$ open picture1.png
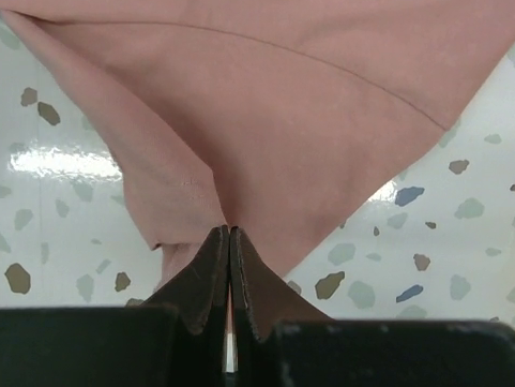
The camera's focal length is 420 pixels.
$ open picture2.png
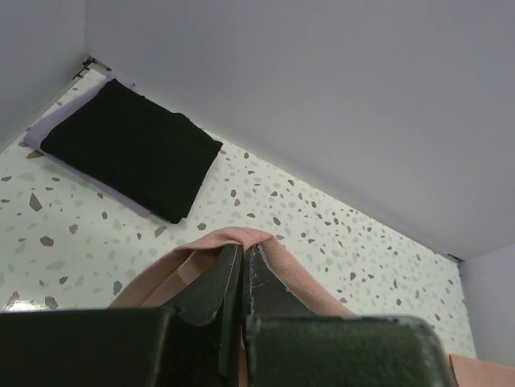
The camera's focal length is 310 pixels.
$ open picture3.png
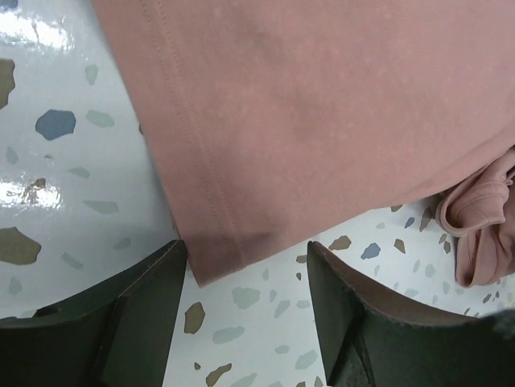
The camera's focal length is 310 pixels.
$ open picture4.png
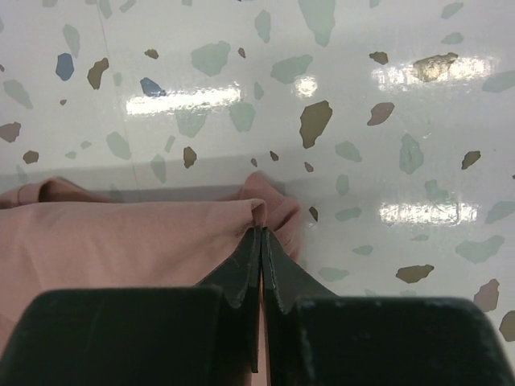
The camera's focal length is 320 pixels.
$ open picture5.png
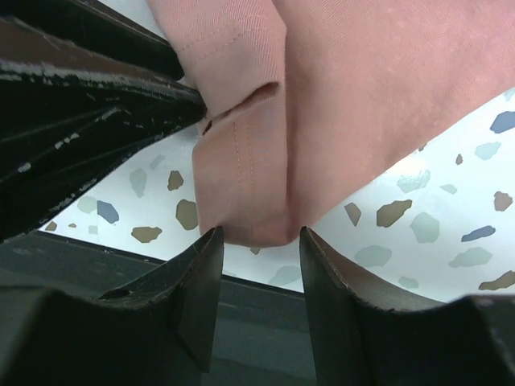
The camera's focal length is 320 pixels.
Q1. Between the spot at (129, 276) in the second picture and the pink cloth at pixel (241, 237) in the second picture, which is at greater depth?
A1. the spot at (129, 276) in the second picture

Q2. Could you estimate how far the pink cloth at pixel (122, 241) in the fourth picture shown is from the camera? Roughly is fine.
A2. 17 cm

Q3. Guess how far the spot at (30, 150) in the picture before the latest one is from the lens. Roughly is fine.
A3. 21 cm

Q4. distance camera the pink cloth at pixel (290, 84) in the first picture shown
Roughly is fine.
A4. 21 cm

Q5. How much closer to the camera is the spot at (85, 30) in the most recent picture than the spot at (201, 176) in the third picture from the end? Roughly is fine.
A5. 6 cm

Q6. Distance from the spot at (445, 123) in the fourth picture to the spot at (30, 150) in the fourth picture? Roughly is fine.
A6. 25 cm

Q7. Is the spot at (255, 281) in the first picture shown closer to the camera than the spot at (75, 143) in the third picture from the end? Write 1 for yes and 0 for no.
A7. 1

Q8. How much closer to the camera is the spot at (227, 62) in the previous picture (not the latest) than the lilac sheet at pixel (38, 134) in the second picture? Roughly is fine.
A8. 35 cm

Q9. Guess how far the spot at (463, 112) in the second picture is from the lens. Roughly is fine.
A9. 60 cm

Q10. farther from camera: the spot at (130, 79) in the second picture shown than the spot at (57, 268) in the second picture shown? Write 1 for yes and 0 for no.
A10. 1

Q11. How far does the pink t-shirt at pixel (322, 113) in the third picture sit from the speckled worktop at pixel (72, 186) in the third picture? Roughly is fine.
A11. 13 cm

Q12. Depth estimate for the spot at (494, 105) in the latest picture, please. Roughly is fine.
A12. 14 cm

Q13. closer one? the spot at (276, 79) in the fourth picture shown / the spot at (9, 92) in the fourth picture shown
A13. the spot at (276, 79) in the fourth picture shown

